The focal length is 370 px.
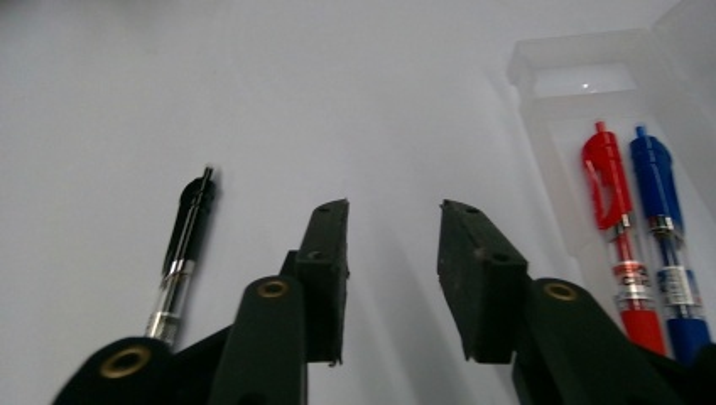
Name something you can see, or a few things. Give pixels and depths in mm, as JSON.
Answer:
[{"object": "blue pen", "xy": [664, 228], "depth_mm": 154}, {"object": "red pen", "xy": [618, 228], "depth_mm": 156}]

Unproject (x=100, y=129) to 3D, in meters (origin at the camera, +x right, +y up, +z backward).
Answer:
(-0.155, 0.044, -0.220)

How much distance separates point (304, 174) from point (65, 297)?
12.7 cm

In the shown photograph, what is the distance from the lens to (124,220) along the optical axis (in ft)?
0.62

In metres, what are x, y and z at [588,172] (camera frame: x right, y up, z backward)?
(0.111, 0.014, -0.175)

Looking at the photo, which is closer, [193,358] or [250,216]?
[193,358]

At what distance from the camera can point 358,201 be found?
0.601 ft

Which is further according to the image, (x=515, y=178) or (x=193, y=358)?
(x=515, y=178)

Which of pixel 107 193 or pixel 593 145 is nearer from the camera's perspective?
pixel 593 145

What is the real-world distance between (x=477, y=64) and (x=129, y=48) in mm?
235

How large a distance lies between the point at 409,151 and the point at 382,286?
74 millimetres

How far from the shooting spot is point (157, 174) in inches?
7.91

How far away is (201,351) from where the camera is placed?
6.4 centimetres

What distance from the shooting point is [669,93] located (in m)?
0.19

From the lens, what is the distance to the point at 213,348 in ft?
0.21

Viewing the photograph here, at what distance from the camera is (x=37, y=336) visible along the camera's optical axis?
16.4 cm

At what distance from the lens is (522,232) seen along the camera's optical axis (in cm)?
16.9

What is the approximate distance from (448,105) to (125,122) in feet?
0.63
